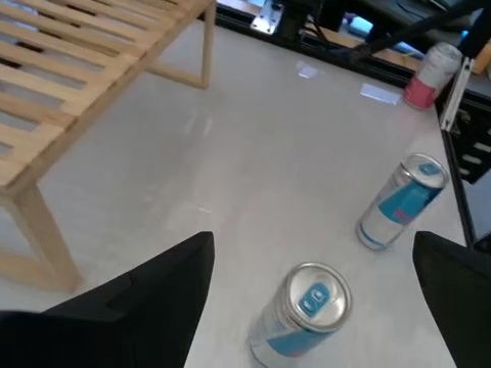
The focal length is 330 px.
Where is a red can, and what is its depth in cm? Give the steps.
Location: (442, 61)
Edges: (420, 68), (445, 84)
Apparent span = sqrt((445 - 420)**2 + (84 - 68)**2) = 30 px
Real span ~ 5.9 cm
Depth = focal length * real span / apparent span = 330 * 5.9 / 30 = 64.9 cm
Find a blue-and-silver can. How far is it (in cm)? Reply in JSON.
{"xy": [416, 183], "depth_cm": 34.4}
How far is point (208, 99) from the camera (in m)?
0.550
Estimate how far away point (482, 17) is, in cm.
63.0
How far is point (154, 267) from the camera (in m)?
0.078
